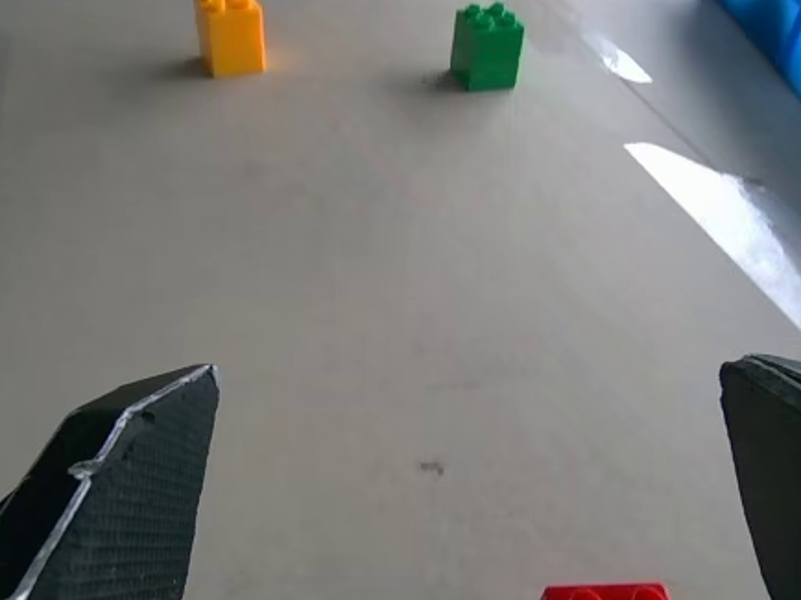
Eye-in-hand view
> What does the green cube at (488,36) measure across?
I'd estimate 1.5 inches.
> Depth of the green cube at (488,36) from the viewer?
I'd estimate 15.4 inches.
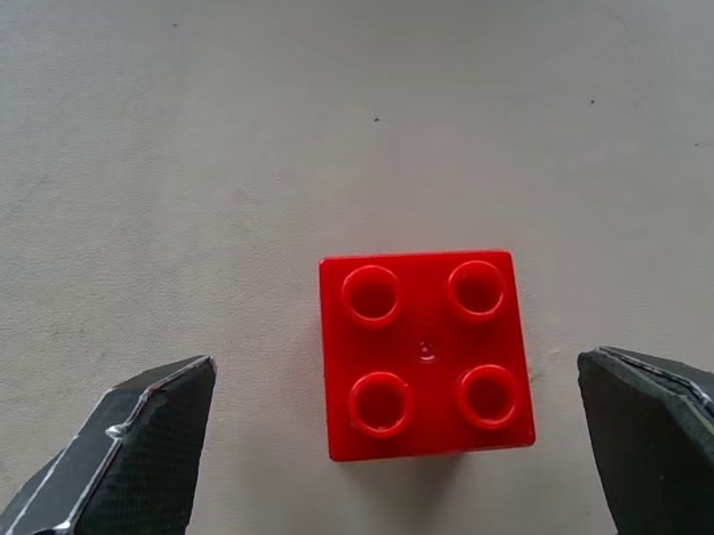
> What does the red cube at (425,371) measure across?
I'd estimate 1.4 inches.
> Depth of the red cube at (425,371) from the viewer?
I'd estimate 3.7 inches.
